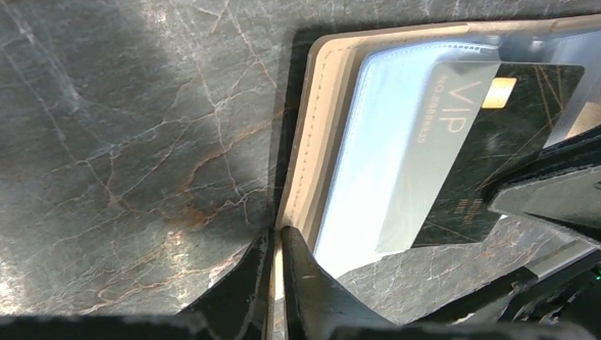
The range from the camera to the dark credit card at (496,141) is 6.3 inches.
Between point (383,287) and point (385,68), the one lying at greater depth is point (383,287).
Point (276,85) appears at a camera distance of 4.6 inches.
The dark credit card at (496,141) lies at a distance from point (383,287) of about 3.8 inches.
The z-distance from the camera to point (218,35) is 3.9 inches.
